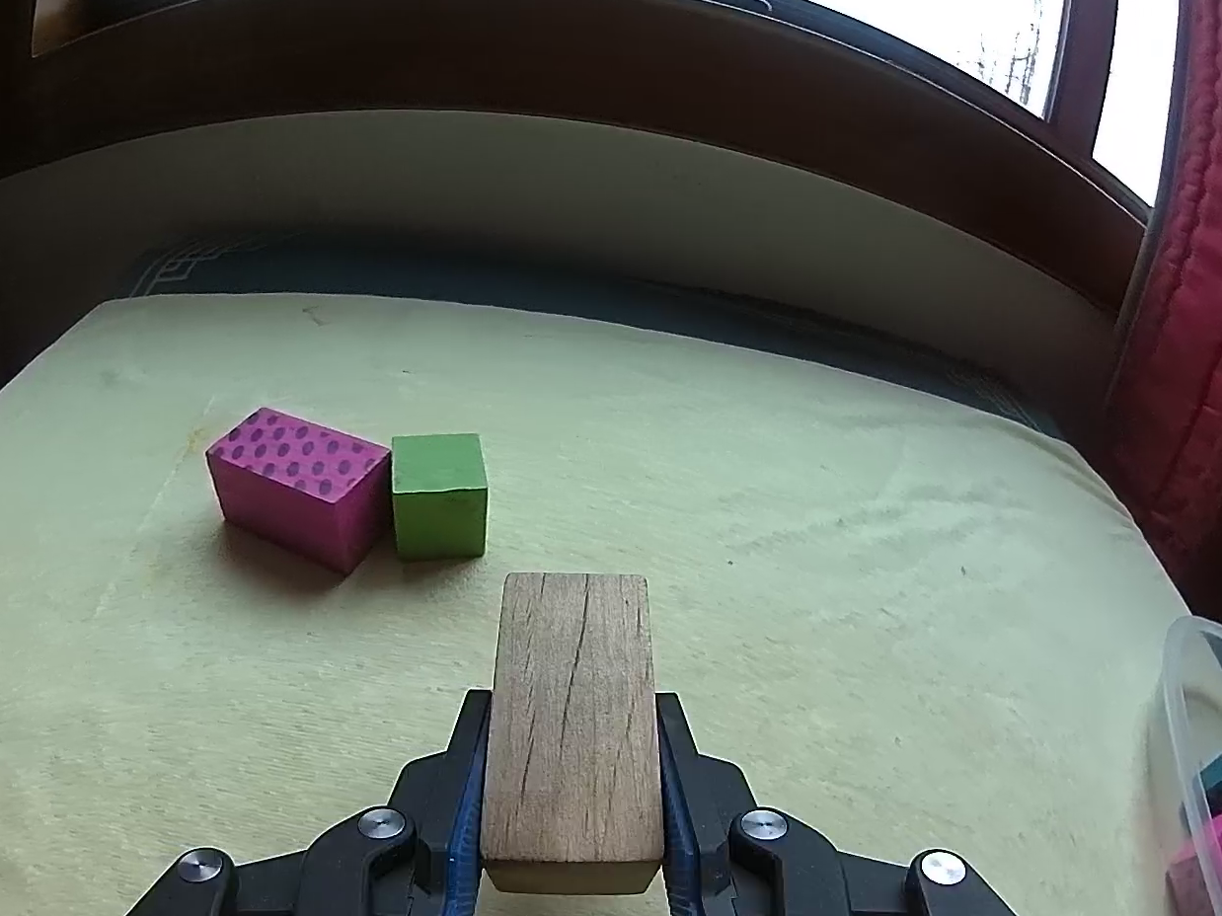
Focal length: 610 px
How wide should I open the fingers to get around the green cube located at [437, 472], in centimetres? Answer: 3 centimetres.
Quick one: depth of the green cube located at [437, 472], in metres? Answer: 0.18 metres.
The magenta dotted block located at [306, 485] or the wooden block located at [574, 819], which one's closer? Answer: The wooden block.
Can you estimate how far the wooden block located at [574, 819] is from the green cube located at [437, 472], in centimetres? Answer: 12 centimetres.
